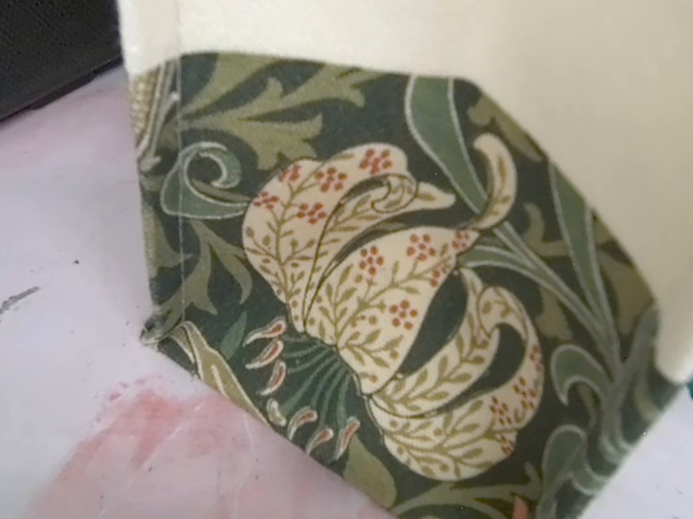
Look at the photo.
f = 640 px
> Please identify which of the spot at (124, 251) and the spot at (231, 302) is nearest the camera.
The spot at (231, 302)
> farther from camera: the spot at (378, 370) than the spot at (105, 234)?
No
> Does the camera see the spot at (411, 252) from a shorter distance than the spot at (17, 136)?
Yes
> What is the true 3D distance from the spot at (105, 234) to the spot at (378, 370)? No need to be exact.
11 cm
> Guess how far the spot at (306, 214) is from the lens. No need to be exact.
14 cm
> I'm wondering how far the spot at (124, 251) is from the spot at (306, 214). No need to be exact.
9 cm
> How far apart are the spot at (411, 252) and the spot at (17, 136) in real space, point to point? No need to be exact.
17 cm
